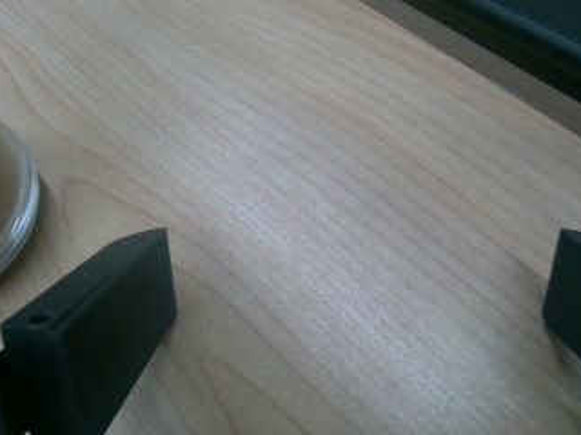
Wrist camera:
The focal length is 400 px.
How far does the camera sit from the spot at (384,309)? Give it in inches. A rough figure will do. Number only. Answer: 4
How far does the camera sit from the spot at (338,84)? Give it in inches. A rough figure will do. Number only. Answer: 5
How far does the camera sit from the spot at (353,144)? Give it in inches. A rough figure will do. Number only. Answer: 5
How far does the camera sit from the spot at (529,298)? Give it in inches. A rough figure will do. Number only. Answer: 4
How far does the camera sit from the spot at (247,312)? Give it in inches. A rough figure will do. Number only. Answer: 4
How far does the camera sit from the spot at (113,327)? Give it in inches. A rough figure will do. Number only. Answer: 3
